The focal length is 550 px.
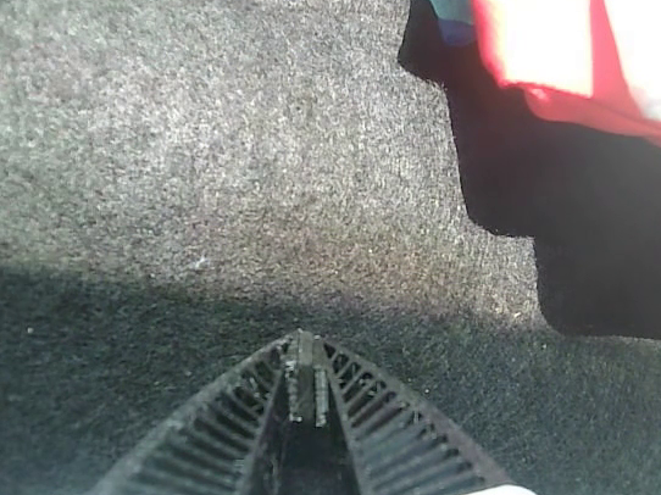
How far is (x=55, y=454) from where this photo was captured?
0.414 feet

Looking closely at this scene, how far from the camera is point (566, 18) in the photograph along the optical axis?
0.116 meters

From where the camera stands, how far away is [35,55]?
136 mm

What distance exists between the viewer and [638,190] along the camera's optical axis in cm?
17.1

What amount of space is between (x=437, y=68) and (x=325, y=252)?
0.063m

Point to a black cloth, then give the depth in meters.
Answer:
[585,239], 0.166 meters

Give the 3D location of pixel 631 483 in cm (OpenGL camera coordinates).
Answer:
(8.8, -6.9, -16.1)

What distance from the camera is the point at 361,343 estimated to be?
0.479 ft

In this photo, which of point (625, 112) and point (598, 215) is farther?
point (598, 215)

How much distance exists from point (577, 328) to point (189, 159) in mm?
119

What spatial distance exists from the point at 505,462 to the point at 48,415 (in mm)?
118

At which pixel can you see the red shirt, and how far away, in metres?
(537, 44), 0.117 metres

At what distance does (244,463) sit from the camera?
88 millimetres

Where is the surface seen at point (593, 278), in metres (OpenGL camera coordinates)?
(0.078, -0.009, -0.165)

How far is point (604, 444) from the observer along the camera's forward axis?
16.0 centimetres

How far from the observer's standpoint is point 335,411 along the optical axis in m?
0.105

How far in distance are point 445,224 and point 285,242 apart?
0.046 meters
